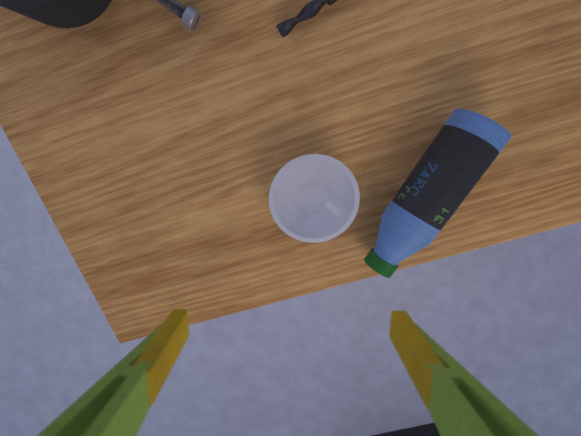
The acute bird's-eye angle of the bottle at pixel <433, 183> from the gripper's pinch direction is 60 degrees.
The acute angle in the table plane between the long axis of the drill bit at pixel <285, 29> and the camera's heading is 55 degrees.
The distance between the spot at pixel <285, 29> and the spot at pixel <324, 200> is 15.4 cm.
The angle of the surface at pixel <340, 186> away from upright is 46 degrees.
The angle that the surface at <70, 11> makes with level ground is 90 degrees.
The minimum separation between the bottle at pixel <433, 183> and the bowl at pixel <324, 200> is 2.4 cm.
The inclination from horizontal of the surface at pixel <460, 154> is 24 degrees.
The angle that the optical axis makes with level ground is 74 degrees.
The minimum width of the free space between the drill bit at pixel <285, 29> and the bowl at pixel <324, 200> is 10.1 cm.
